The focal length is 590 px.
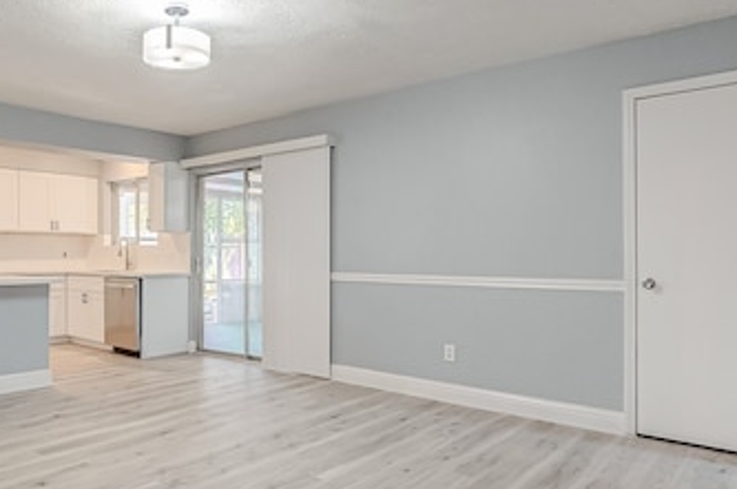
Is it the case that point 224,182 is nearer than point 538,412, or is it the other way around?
point 538,412

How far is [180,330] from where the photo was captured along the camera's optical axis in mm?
6359

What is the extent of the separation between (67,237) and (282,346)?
152 inches

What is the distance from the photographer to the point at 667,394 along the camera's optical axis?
389 centimetres

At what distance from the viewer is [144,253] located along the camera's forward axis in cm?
708

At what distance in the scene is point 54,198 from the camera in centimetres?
686

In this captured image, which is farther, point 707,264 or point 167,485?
point 707,264

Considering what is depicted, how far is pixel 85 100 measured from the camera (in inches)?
185

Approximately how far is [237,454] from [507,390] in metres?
2.05

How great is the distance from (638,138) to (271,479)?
2.95m

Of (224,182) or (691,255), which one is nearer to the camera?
(691,255)

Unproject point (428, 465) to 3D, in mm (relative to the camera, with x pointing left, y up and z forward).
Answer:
(-276, -1155, 3213)

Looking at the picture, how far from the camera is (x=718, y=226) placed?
3761mm

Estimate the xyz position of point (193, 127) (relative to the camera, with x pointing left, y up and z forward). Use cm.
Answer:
(185, 122, 594)

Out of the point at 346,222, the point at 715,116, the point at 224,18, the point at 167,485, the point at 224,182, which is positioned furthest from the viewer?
the point at 224,182

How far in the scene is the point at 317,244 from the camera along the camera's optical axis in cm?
534

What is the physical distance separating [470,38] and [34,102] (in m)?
3.55

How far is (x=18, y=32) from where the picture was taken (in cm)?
315

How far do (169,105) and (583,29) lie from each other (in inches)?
127

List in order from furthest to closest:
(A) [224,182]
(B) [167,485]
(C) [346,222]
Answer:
(A) [224,182] > (C) [346,222] > (B) [167,485]

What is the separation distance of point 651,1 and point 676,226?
1283 millimetres

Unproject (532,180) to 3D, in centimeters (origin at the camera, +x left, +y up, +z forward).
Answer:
(-105, 44, 433)

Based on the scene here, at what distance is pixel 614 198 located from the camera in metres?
4.05
